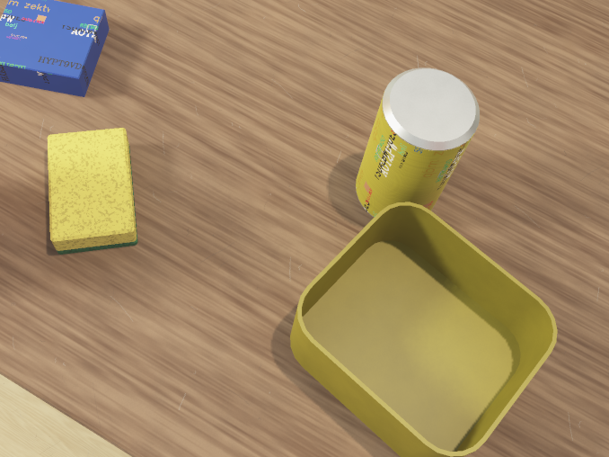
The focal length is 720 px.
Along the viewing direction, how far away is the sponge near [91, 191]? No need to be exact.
21 inches

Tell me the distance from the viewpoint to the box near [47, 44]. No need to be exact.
23 inches

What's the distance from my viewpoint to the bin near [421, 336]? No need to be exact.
21 inches

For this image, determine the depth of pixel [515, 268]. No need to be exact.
22 inches

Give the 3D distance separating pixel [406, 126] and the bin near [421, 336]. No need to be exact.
6 inches

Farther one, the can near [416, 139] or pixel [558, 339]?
pixel [558, 339]

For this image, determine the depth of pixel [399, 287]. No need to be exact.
21 inches

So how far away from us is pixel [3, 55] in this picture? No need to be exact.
23 inches

